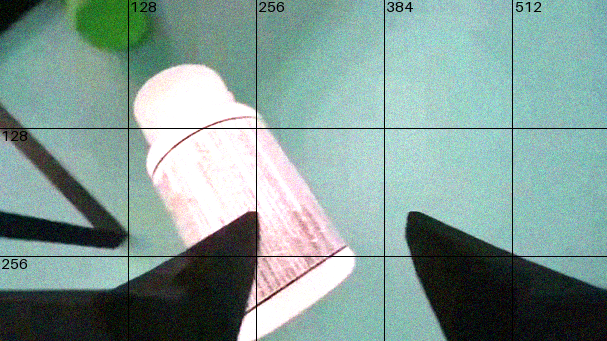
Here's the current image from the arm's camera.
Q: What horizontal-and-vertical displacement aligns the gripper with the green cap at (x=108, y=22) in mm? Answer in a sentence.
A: The offset is 144 millimeters to the left and 81 millimeters up.
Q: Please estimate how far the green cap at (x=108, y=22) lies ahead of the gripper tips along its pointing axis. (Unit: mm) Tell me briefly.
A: The green cap at (x=108, y=22): 130 millimeters.
